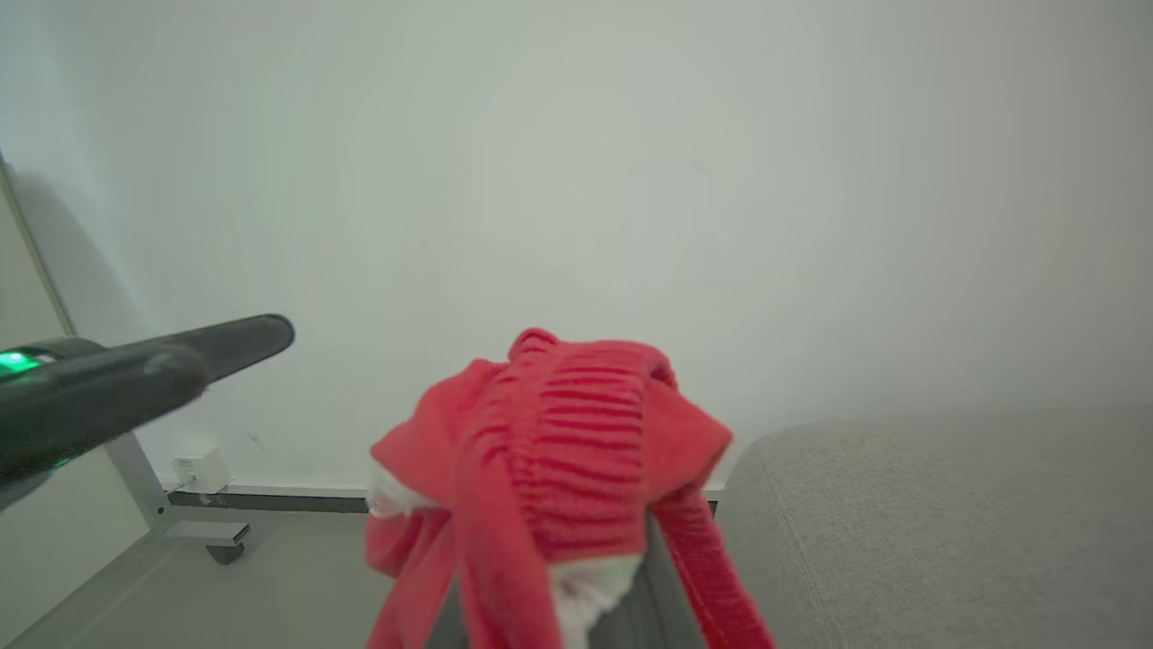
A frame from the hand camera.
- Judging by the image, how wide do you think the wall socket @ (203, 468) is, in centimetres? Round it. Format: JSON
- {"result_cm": 10}
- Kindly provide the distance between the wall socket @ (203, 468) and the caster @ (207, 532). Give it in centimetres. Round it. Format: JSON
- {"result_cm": 15}
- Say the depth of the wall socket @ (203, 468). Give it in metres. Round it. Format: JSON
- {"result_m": 0.88}
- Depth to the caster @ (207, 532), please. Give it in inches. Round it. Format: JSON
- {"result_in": 31}
